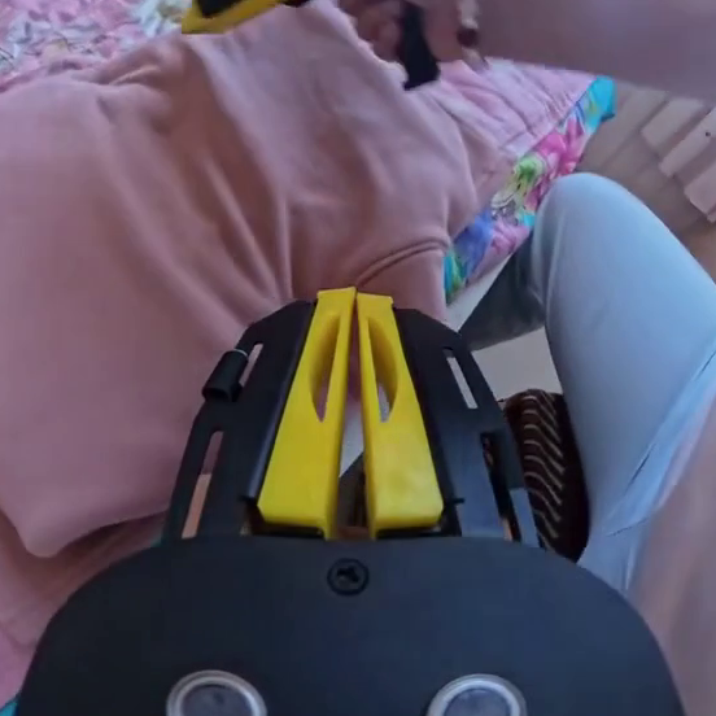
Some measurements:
measured depth of the surface at x=455, y=398 = 3.4 inches.
measured depth of the surface at x=507, y=287 = 17.3 inches.
measured depth of the surface at x=219, y=343 = 7.3 inches.
